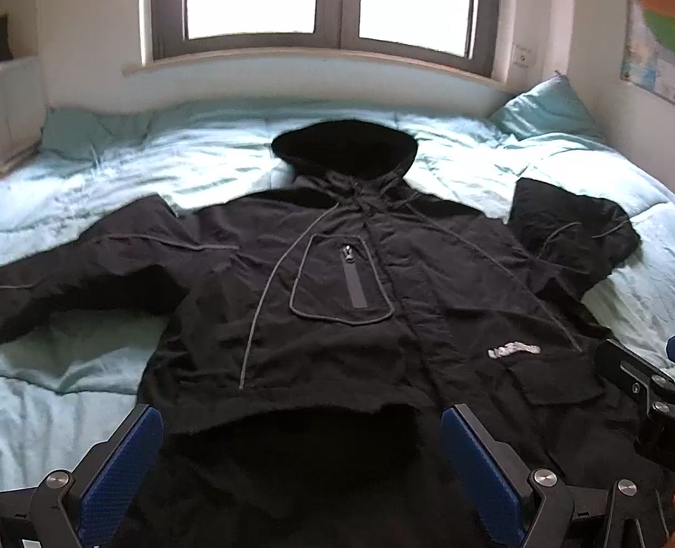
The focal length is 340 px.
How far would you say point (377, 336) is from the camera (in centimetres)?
31.6

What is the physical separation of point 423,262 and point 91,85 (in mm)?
1171

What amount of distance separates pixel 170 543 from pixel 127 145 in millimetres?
1006

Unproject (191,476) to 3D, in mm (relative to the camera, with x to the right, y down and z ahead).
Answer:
(-94, 131, 176)

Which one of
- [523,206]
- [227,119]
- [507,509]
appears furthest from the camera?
[227,119]

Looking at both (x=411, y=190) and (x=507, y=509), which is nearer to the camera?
(x=507, y=509)

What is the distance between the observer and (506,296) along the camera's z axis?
0.415 metres

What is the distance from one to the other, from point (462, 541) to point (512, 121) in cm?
126.4

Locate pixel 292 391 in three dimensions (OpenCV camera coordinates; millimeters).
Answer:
(-35, 93, 256)

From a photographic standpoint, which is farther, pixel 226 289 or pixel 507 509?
pixel 226 289

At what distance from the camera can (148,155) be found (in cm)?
71.2

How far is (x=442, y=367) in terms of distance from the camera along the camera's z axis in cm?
30.5

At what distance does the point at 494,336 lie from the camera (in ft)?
1.096

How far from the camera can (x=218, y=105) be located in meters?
0.925

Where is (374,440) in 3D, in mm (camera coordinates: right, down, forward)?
(28, 117, 218)

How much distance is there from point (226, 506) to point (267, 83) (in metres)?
1.107

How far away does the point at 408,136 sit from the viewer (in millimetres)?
651

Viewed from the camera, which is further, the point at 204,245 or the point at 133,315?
the point at 204,245

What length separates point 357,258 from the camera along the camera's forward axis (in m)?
0.445

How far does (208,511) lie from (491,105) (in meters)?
1.400

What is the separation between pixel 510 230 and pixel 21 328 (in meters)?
0.784

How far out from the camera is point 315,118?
0.930 meters

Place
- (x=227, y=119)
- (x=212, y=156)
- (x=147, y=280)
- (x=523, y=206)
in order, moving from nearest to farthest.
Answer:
1. (x=147, y=280)
2. (x=523, y=206)
3. (x=212, y=156)
4. (x=227, y=119)
